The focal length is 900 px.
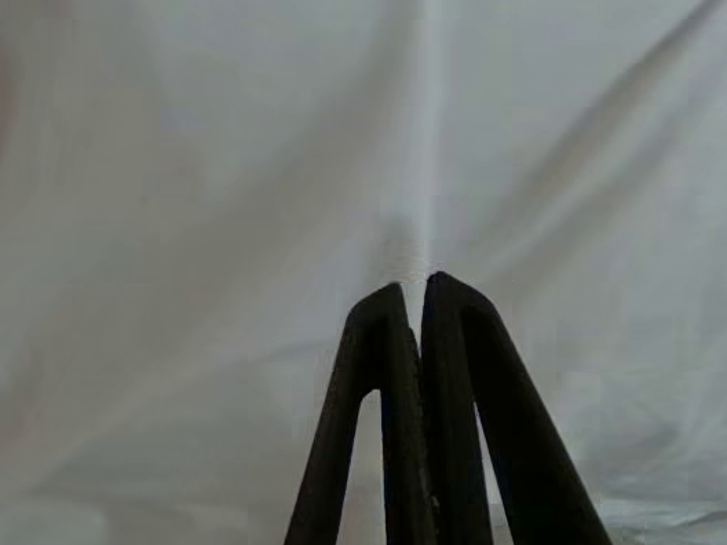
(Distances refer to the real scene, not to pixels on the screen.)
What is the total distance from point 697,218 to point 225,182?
15.1 centimetres

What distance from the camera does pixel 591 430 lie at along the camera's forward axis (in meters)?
0.35

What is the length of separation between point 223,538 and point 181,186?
0.19m

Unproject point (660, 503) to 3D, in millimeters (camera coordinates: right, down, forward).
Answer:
(193, 150, 576)

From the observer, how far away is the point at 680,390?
362 millimetres

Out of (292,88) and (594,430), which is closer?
(292,88)

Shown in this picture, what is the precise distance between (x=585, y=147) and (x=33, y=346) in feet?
0.57

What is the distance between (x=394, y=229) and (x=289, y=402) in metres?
0.07

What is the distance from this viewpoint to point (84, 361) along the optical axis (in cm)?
27.3

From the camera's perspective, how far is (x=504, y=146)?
0.858 feet

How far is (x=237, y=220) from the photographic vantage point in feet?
0.84

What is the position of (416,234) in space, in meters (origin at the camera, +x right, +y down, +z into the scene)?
(0.016, -0.011, 0.270)

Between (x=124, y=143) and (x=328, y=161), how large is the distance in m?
0.06

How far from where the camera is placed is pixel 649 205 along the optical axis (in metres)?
0.28

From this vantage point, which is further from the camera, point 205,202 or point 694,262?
point 694,262

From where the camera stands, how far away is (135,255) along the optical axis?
0.26m

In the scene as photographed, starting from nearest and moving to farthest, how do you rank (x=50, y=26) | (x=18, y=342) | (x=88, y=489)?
(x=50, y=26)
(x=18, y=342)
(x=88, y=489)

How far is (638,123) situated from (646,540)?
45.6 centimetres

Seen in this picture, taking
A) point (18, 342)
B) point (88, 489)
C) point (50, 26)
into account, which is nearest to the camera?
point (50, 26)

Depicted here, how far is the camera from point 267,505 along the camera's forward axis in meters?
0.34

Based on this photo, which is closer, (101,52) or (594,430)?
(101,52)

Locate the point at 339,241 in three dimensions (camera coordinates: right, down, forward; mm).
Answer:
(-7, -9, 266)

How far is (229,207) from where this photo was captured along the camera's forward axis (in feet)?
0.83
